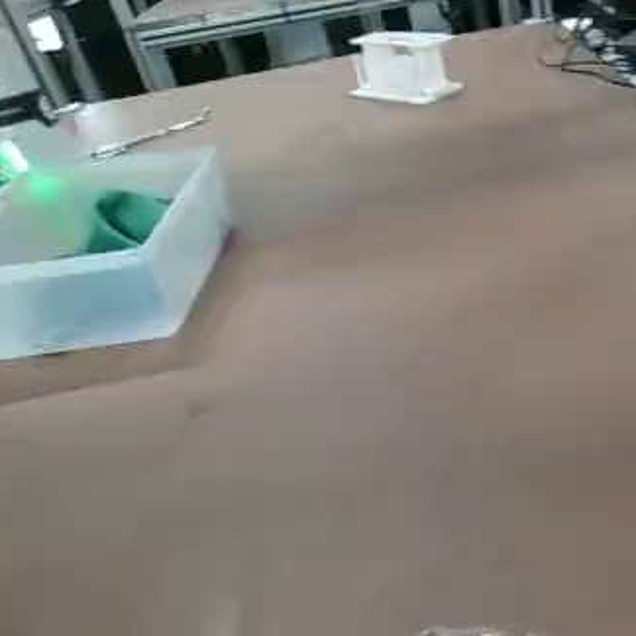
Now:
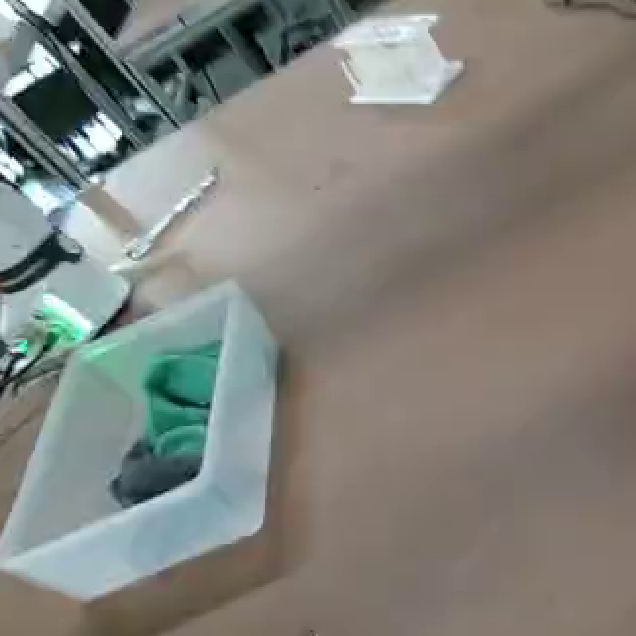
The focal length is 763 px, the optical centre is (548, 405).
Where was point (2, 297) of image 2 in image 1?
out of view
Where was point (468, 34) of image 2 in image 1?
[472, 72]
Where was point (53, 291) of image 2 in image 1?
[16, 140]
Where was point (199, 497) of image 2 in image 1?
[132, 268]
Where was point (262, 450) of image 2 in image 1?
[194, 281]
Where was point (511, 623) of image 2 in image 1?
[407, 412]
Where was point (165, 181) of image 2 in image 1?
[149, 116]
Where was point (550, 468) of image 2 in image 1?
[472, 322]
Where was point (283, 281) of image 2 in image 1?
[249, 189]
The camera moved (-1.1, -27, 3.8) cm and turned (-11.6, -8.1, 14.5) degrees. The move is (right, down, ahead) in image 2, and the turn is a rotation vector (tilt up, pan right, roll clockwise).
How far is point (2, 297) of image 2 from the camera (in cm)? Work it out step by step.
In image 1: out of view, so can't triangulate
Estimated depth: about 113.0 cm
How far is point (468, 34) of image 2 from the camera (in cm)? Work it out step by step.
In image 1: (472, 72)
Lens distortion: small
With the camera's turn undone = (472, 72) rotated by (11.6, 8.1, -14.5) degrees = (467, -105)
Shift in y = -105 - 34 = -139 px
Pixels from centre = -105 - 405 = -510 px
Depth = (focal length * move down - pixels from centre * move ahead) / shift = (763 * (-27) - (-510) * 3.8) / (-139) = (-20601 - (-1938)) / (-139) = -18663 / (-139) = 134.3 cm
